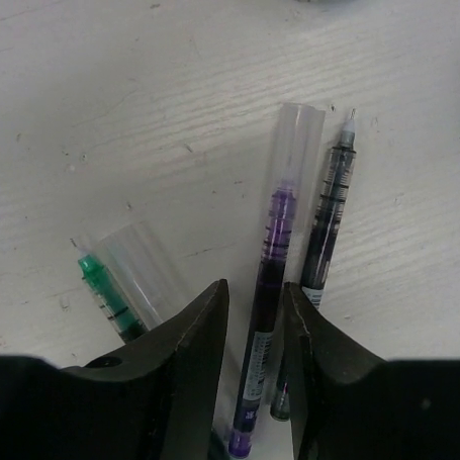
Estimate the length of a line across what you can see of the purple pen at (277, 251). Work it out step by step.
Physical size ≈ 14.2 cm
Endpoints: (240, 457), (304, 106)
Apparent size = √((304 − 240)² + (457 − 106)²) = 357 px
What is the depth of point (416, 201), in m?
0.151
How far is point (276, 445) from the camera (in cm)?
17.2
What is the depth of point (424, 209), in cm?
15.2
